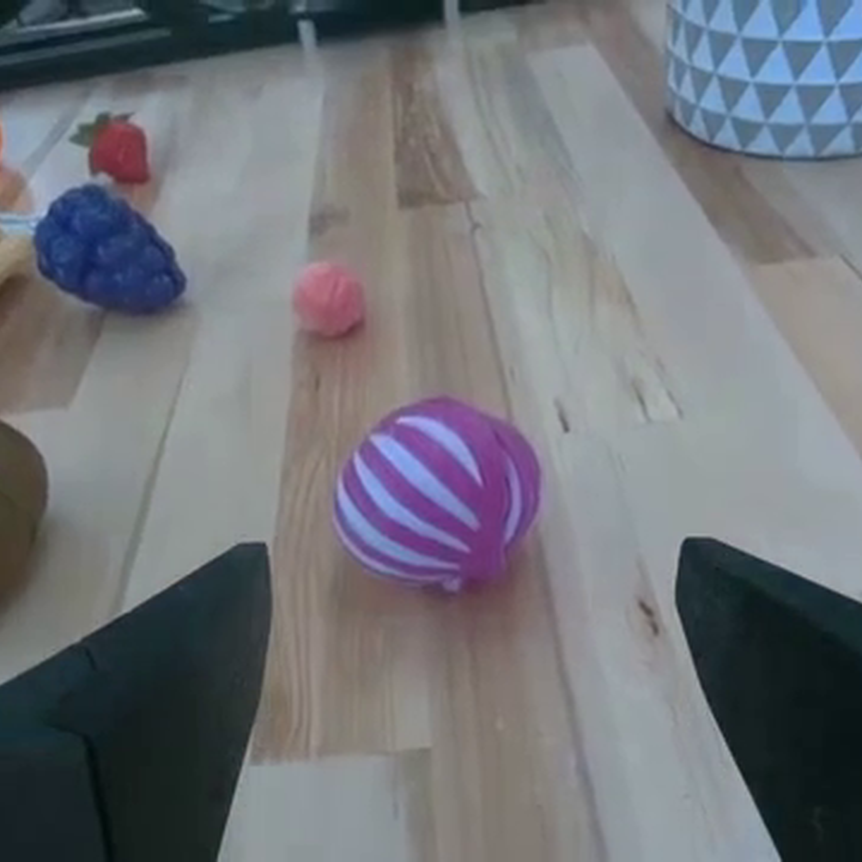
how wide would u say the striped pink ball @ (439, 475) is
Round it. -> It's about 2 inches across.
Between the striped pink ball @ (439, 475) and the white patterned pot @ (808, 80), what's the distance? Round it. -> It's about 11 inches.
